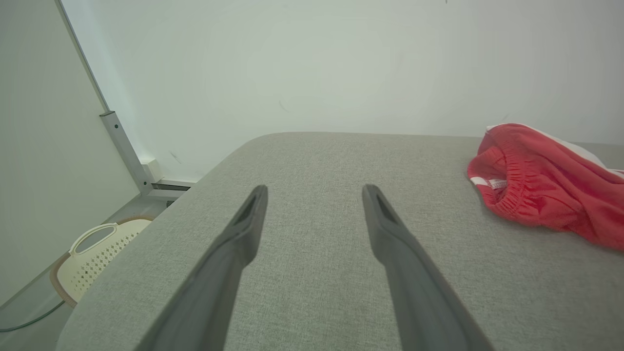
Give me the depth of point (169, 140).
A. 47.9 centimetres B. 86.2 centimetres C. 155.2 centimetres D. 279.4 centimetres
B. 86.2 centimetres
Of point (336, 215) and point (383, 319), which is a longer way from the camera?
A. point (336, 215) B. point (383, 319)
A. point (336, 215)
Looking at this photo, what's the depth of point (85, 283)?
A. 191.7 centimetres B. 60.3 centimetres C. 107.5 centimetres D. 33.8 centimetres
B. 60.3 centimetres
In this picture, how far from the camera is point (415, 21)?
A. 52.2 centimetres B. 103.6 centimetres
A. 52.2 centimetres
